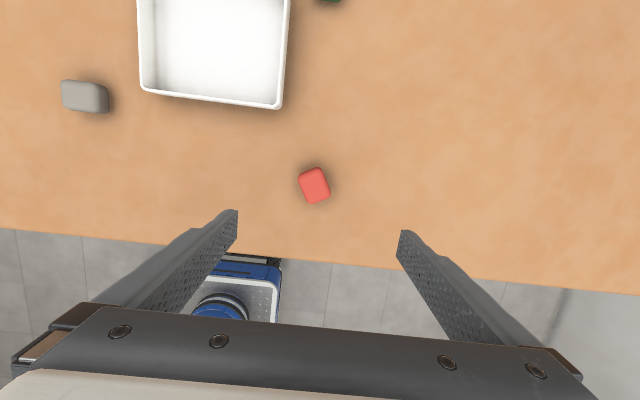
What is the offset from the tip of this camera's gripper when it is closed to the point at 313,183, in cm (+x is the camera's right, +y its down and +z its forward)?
(-0.8, -4.8, 13.0)

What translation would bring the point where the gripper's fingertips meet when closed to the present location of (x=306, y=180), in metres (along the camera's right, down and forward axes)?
(-0.017, -0.052, 0.129)

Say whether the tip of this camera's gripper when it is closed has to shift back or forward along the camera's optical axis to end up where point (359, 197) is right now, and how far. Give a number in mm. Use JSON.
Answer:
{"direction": "forward", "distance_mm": 163}

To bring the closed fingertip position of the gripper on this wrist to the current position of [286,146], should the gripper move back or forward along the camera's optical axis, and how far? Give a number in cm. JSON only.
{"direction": "forward", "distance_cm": 14.4}

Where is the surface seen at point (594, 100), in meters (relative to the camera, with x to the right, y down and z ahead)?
(0.363, -0.131, 0.341)

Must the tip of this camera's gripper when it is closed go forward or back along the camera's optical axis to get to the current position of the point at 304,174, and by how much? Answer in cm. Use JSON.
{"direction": "forward", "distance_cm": 13.0}

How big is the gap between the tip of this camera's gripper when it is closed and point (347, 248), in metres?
0.192

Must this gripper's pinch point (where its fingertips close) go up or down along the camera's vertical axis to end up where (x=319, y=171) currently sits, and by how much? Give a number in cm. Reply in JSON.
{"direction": "up", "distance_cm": 6.4}

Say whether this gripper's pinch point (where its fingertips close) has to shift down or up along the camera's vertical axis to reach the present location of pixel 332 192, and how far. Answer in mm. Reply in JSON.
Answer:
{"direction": "up", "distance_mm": 38}

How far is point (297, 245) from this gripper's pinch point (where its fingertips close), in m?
0.187

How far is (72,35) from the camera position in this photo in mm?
315

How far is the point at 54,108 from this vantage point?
1.098 feet

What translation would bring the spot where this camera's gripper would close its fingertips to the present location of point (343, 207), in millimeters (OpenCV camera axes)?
(35, -16, 166)

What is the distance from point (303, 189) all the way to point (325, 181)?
0.031 m

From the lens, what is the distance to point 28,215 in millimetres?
369

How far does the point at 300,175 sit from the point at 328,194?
44 millimetres

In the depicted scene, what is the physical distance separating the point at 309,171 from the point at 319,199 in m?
0.039

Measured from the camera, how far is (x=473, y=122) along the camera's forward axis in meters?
0.346

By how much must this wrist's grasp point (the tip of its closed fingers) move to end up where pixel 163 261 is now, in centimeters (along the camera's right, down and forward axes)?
(-6.9, 0.0, -9.1)

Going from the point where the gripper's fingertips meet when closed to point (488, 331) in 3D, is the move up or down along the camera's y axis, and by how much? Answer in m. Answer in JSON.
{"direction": "down", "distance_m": 0.024}
